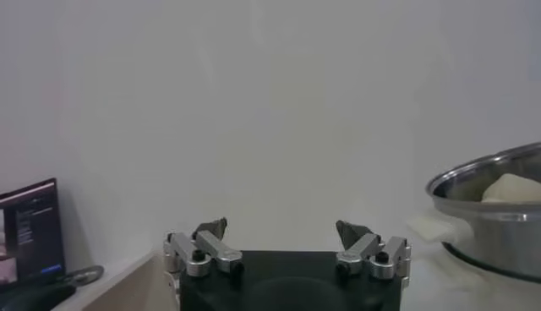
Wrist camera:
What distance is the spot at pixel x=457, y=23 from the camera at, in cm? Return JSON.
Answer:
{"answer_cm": 59.5}
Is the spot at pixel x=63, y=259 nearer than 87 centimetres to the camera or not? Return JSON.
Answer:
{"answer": true}
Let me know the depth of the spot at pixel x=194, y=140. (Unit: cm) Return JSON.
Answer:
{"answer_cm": 65.8}
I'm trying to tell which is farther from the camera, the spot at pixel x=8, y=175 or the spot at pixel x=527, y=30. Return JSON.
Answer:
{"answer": "spot at pixel x=8, y=175"}
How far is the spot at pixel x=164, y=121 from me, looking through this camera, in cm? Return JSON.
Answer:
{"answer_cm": 66.5}
